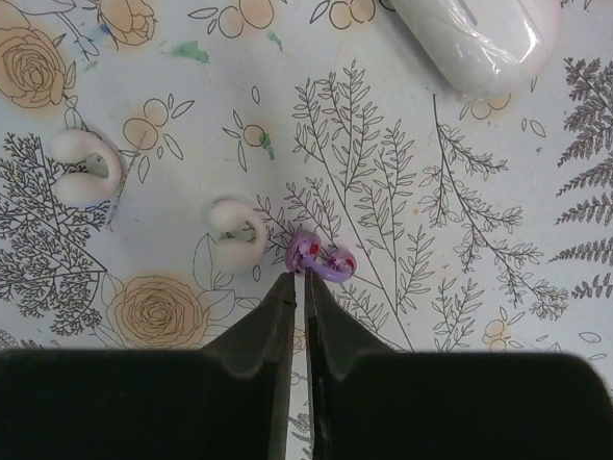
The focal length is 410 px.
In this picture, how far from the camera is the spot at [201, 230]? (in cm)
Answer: Looks like 16.5 cm.
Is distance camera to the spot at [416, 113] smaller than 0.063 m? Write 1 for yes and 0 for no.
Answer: 0
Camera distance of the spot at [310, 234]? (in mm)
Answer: Estimated at 167 mm.
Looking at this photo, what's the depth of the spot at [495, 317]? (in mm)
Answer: I'd say 189 mm.
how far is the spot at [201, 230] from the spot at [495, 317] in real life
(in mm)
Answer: Around 138 mm.
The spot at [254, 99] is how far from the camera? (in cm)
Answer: Somewhere near 14.9 cm.
